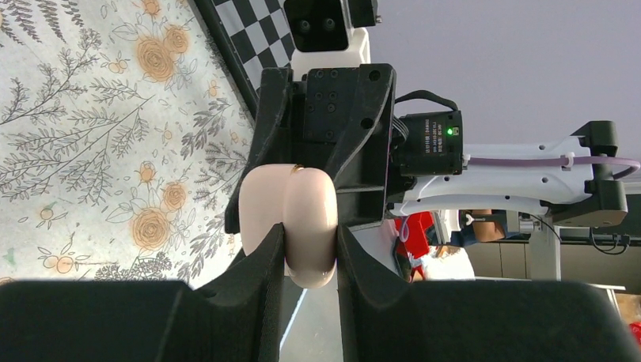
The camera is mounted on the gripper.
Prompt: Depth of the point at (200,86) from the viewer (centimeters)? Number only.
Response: 39.5

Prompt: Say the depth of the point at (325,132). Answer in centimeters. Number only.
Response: 23.0

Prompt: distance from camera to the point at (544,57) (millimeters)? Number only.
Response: 622

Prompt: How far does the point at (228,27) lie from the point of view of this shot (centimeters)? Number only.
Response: 41.5

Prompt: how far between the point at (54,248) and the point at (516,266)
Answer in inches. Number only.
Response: 195.0

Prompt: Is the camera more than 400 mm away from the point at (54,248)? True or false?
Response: false

